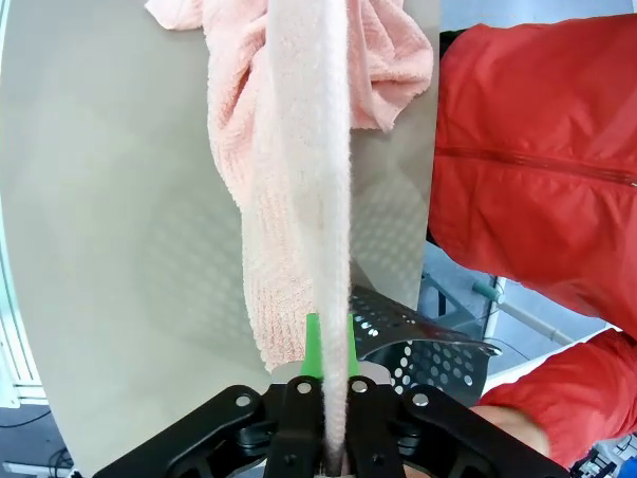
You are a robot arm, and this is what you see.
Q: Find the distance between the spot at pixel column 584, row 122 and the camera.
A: 315 mm
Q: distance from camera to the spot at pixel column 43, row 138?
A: 362 mm
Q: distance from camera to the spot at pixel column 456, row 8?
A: 1432 mm
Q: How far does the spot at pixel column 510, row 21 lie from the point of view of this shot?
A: 1543 mm
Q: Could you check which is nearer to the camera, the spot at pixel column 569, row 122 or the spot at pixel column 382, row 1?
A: the spot at pixel column 569, row 122
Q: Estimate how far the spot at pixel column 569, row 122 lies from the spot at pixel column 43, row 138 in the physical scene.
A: 596 mm
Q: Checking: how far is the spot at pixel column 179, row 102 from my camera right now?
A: 410 mm
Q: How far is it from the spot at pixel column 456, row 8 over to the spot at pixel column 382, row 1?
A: 1385 mm
